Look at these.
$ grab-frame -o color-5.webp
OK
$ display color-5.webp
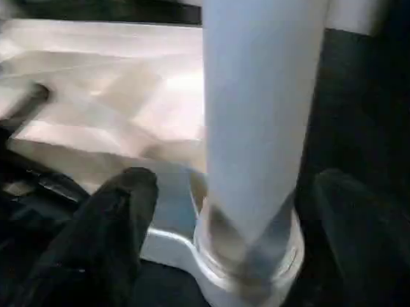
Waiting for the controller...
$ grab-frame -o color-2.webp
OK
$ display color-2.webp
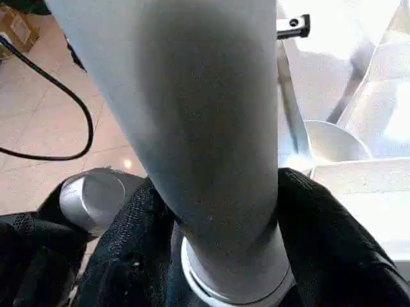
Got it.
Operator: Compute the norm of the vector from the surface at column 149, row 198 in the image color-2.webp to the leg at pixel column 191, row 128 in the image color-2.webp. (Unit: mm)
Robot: approx. 36 mm
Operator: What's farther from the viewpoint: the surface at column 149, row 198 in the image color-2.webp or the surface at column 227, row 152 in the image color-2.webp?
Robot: the surface at column 149, row 198 in the image color-2.webp
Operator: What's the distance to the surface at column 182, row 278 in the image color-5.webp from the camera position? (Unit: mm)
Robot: approx. 169 mm
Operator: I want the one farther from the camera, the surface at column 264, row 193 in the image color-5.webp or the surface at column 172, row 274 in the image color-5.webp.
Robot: the surface at column 172, row 274 in the image color-5.webp
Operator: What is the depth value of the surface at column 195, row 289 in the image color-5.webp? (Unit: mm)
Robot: approx. 163 mm
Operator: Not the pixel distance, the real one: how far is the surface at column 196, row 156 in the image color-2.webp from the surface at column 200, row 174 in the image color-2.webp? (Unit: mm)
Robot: approx. 6 mm
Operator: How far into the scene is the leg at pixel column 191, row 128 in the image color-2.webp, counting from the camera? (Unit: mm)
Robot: approx. 55 mm
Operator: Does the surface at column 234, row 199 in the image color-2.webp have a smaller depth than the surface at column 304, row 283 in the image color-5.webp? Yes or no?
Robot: yes
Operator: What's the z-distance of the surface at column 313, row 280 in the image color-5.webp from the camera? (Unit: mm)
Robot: approx. 158 mm
